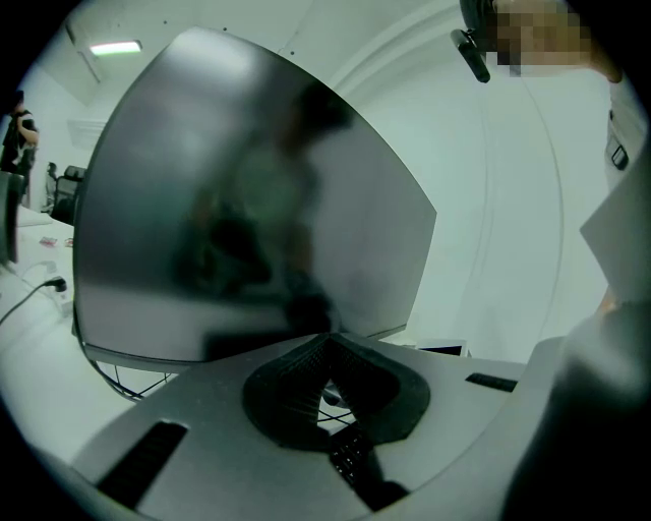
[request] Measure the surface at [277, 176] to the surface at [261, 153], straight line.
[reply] The vector from the surface at [277, 176] to the surface at [261, 153] has a length of 1.0 inches.
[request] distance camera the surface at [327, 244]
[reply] Seen from the camera, the surface at [327, 244] lies at a depth of 7.1 inches.
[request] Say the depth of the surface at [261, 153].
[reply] From the viewpoint of this photo, the surface at [261, 153] is 4.6 inches away.
